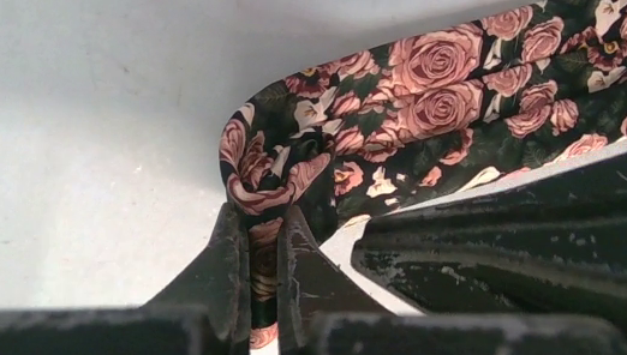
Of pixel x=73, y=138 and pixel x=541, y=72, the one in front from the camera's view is pixel x=73, y=138.
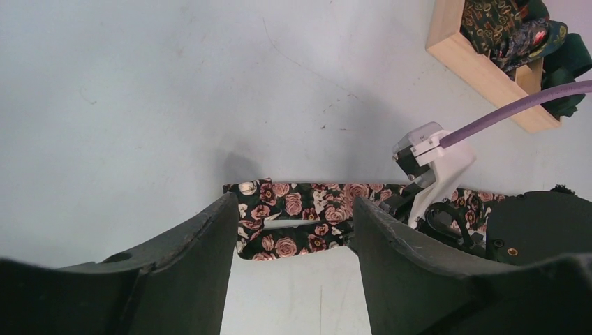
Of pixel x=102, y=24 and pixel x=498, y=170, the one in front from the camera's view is pixel x=102, y=24.
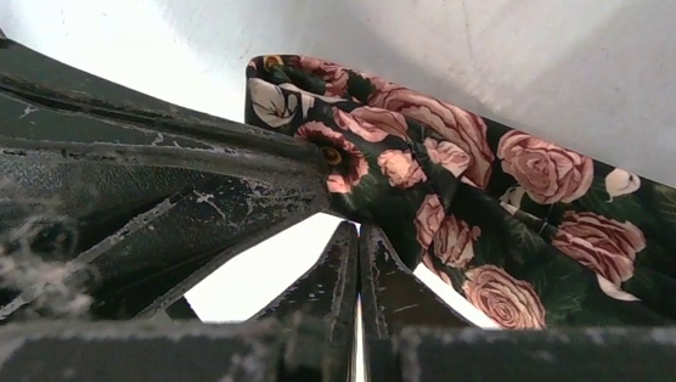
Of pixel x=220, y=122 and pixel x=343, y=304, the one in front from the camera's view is pixel x=343, y=304.
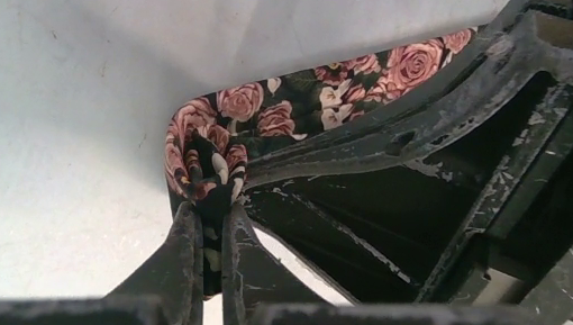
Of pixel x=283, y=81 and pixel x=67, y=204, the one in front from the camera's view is pixel x=67, y=204.
